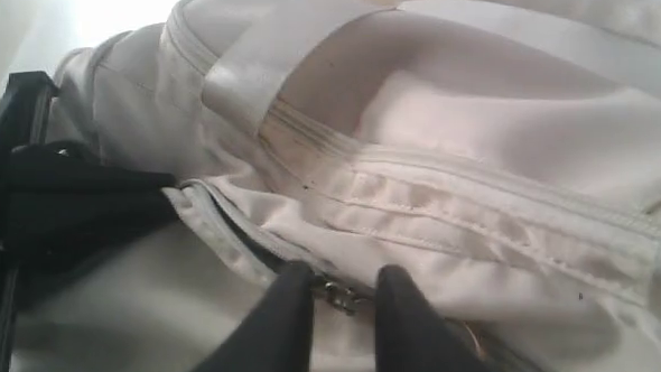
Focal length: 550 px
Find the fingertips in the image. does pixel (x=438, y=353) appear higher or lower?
lower

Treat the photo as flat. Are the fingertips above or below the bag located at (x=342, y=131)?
below

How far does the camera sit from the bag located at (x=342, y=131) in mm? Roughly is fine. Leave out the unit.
263

